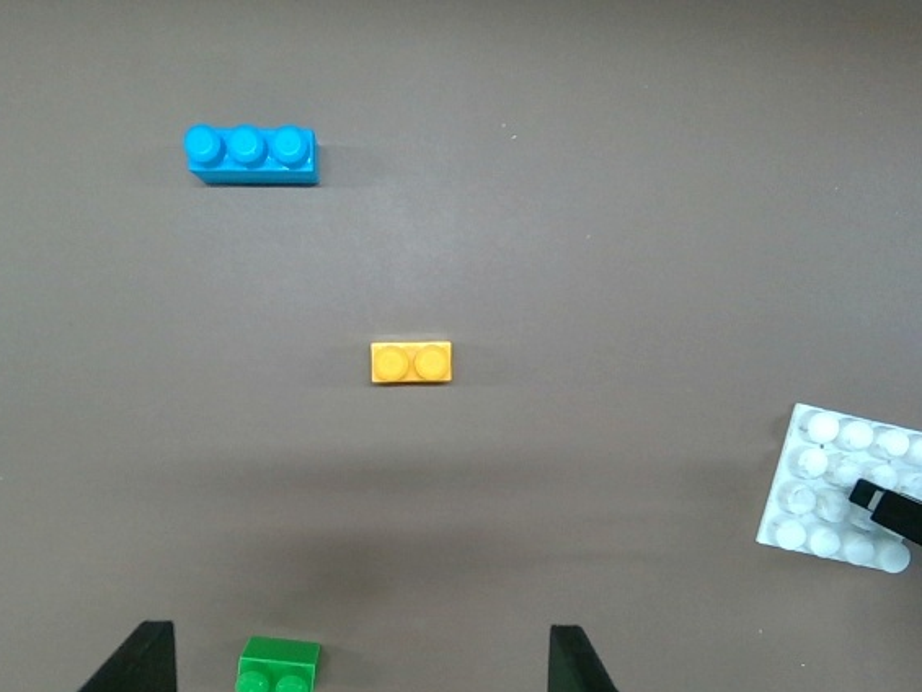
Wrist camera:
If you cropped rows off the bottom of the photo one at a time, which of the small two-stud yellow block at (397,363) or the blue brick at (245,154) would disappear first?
the small two-stud yellow block
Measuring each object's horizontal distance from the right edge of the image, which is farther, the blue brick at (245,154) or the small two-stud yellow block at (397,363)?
the blue brick
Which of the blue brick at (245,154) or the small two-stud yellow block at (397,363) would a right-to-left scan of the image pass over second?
the blue brick
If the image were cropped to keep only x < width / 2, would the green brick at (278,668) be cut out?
no
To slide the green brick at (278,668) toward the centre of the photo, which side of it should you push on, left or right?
left
